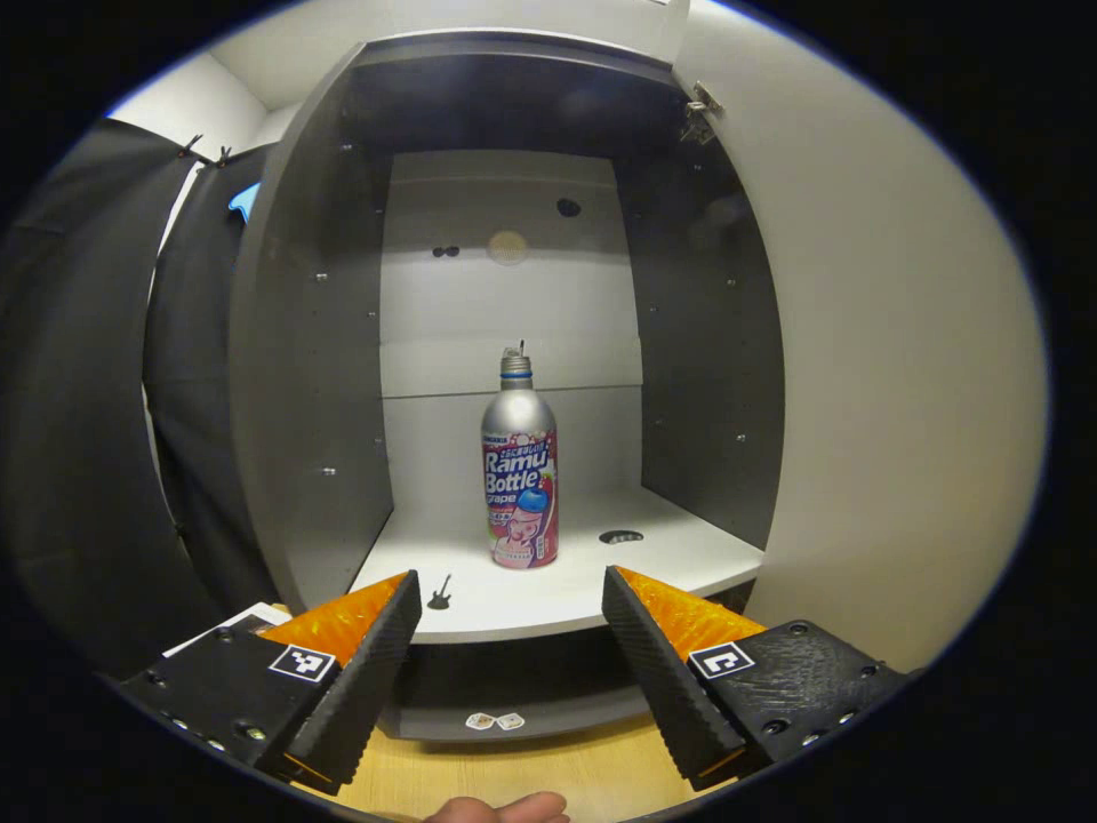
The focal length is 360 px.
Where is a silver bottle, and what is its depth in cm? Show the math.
Location: (519, 469)
Edges: (482, 458), (557, 457)
Span in pixels = √((557 − 482)² + (458 − 457)²) = 75 px
True span ≈ 6.0 cm
Distance = focal length × true span / span in pixels = 360 × 6.0 / 75 = 28.8 cm
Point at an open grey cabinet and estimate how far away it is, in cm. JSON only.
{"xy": [304, 378], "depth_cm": 21.8}
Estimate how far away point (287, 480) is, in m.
0.18
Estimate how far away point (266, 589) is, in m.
0.59
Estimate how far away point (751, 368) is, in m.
0.27
